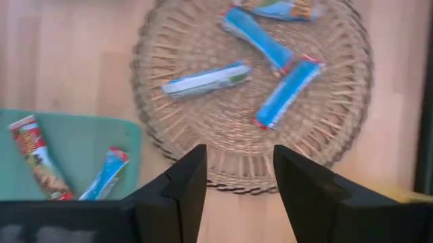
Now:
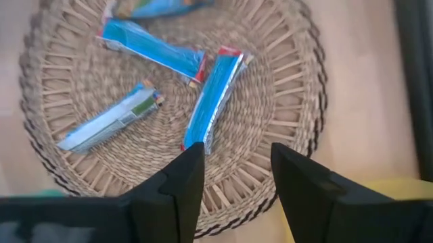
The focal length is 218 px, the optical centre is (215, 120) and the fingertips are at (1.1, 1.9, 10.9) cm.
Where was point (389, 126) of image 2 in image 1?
[401, 150]
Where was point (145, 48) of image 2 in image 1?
[255, 37]
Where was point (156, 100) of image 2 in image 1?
[246, 77]
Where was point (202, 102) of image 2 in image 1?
[282, 89]
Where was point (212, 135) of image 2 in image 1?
[279, 116]
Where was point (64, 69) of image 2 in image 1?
[179, 32]
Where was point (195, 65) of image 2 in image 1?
[285, 61]
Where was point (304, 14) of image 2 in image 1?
[366, 51]
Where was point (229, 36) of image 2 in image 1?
[310, 49]
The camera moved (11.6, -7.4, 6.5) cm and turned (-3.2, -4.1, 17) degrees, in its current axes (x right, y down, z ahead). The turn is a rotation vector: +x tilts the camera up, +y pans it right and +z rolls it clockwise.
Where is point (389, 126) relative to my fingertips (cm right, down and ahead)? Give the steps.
Match in image 1: (401, 150)
Lens distortion: small
With the camera's turn undone = (401, 150) rotated by (3.2, 4.1, -17) degrees = (429, 78)
Parallax in y = 78 - 126 = -48 px
Pixels from centre = 78 - 120 = -42 px
Depth = (focal length × move down - pixels from centre × move ahead) / parallax = (218 × (-7.4) - (-42) × 6.5) / (-48) = (-1613.2 - (-273)) / (-48) = -1340.2 / (-48) = 27.9 cm
Right of the camera ≈ 22.5 cm
Down from the camera ≈ 0.8 cm
From the fingertips = (right, down, depth) - fingertips = (22.5, 0.8, 27.9) - (1.1, 1.9, 10.9) = (21.4, -1.1, 17.0) cm
Would closing now pinch that exact spot? no
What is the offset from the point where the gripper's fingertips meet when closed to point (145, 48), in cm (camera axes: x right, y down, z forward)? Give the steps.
Match in image 1: (255, 37)
Lens distortion: small
With the camera's turn undone = (255, 37) rotated by (3.2, 4.1, -17) degrees = (243, 11)
Parallax in x = 243 - 145 = 98 px
Pixels from centre = 243 - 215 = 28 px
Depth = (focal length × move right - pixels from centre × move ahead) / parallax = (218 × 11.6 - 28 × 6.5) / 98 = (2528.8 - 182) / 98 = 2346.8 / 98 = 23.9 cm
Right of the camera = (x - centre x) × depth / focal length = (145 - 215) × 23.9 / 218 = -7.7 cm
Down from the camera = (y - centre y) × depth / focal length = (48 - 120) × 23.9 / 218 = -7.9 cm
From the fingertips = (right, down, depth) - fingertips = (-7.7, -7.9, 23.9) - (1.1, 1.9, 10.9) = (-8.8, -9.8, 13.0) cm
Would closing now pinch that exact spot? no
